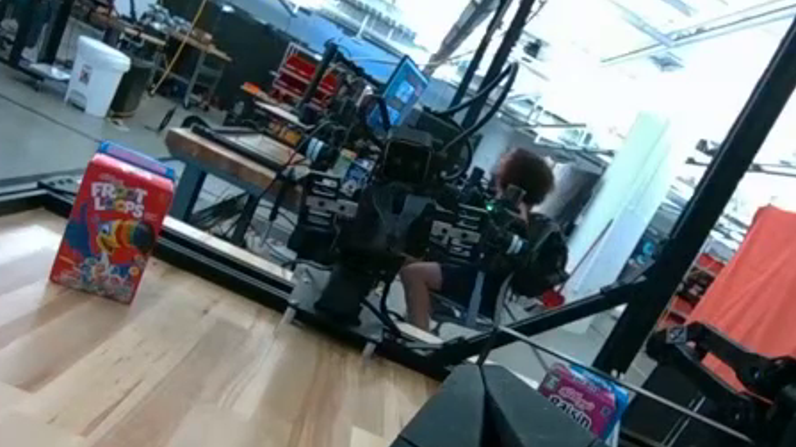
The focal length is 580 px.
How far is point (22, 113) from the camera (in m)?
4.204
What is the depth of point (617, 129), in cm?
519.5
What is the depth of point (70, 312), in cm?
49.3
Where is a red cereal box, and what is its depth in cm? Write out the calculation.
Position in the image: (121, 200)
Edges: (93, 290), (138, 153)
Span in pixels = sqrt((138 - 93)**2 + (290 - 153)**2) = 144 px
Actual span ~ 13.8 cm
Distance from the camera = focal length * actual span / span in pixels = 580 * 13.8 / 144 = 55.6 cm
